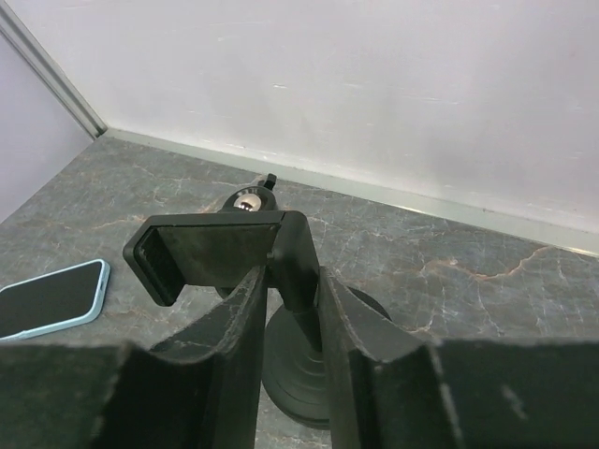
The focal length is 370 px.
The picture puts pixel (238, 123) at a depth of 46.4 centimetres.
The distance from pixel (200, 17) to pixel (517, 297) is 38.4 centimetres.
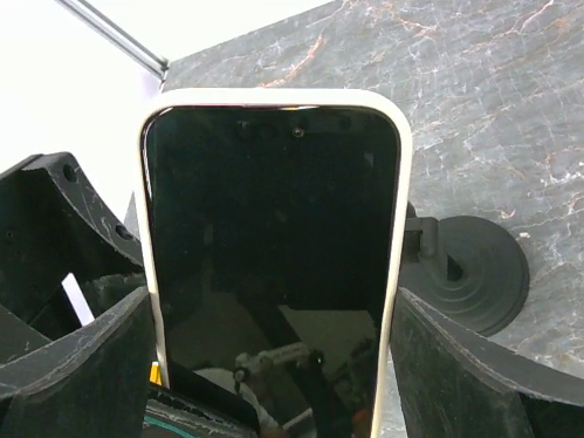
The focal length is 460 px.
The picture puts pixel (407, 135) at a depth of 11.9 centimetres.
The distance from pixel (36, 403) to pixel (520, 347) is 37.6 centimetres.
